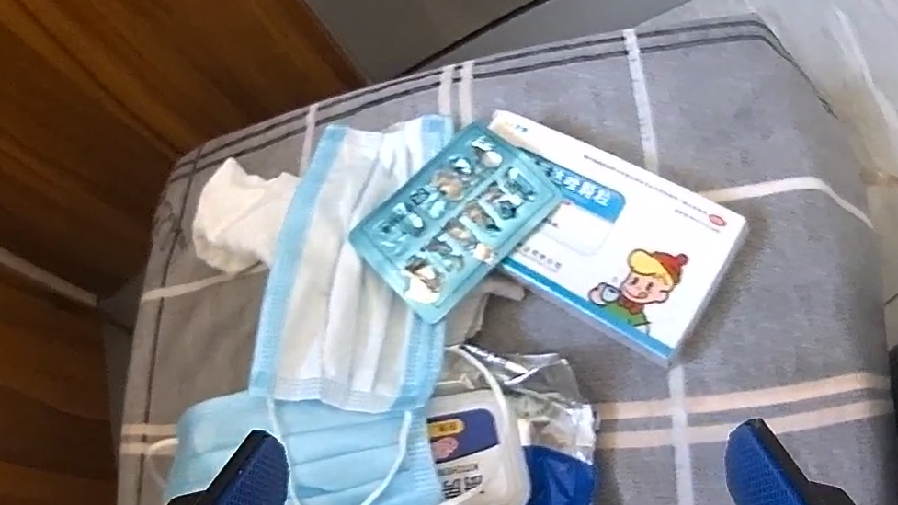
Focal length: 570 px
<question>In comparison with the smooth card box seen at <639, 258>, is the crinkled white tissue positioned left or right in the photo? Return JSON.</question>
<answer>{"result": "left"}</answer>
<question>With respect to the smooth card box seen at <639, 258>, what is the relative position of the shiny foil blister pack seen at <452, 222> along the camera's left/right, up/down and forward/back axes? [metres] No need to be exact. Positive means right and up and forward. Return JSON.</question>
<answer>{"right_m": -0.09, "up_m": 0.02, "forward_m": 0.01}</answer>
